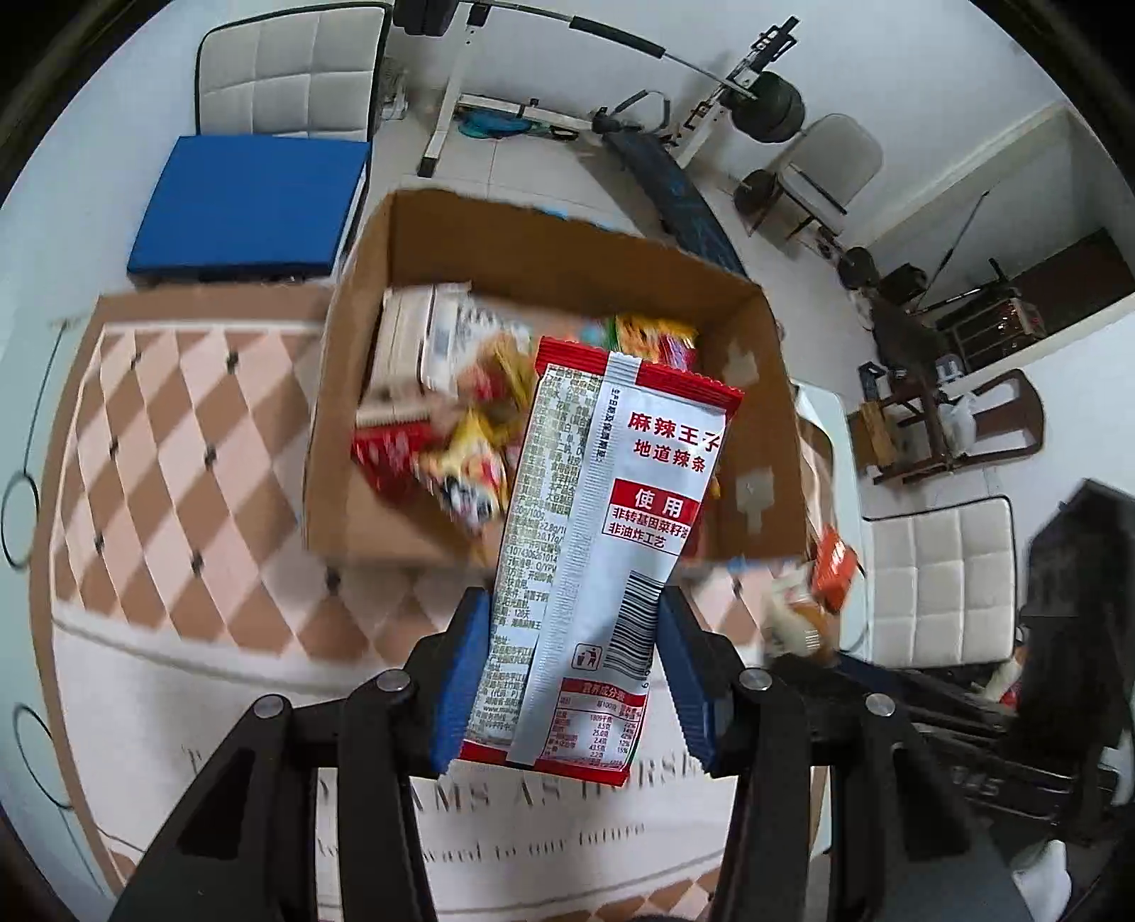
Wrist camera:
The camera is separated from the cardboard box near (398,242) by 28.6cm.
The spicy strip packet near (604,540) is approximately 4.7cm in width.
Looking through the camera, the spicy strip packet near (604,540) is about 11.9cm away.
